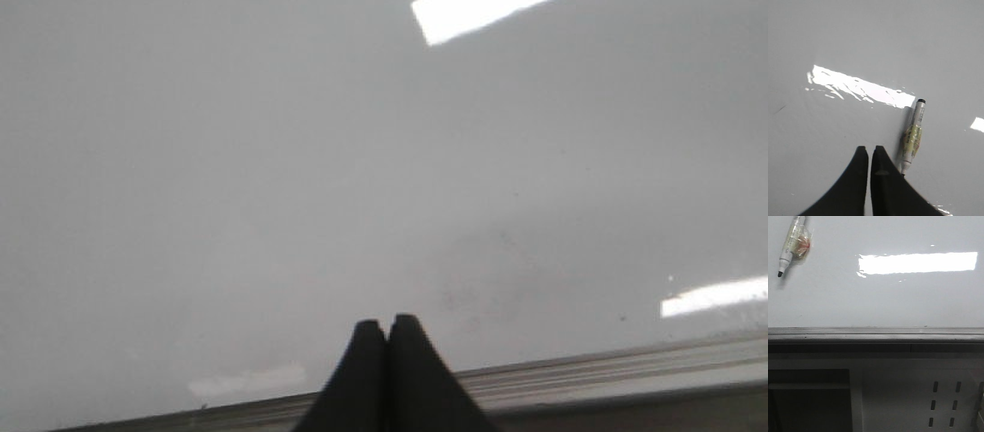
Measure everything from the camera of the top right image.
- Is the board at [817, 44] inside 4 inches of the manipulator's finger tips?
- no
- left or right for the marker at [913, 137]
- My answer: right.
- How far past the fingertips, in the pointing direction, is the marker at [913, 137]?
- Approx. 19.4 centimeters.
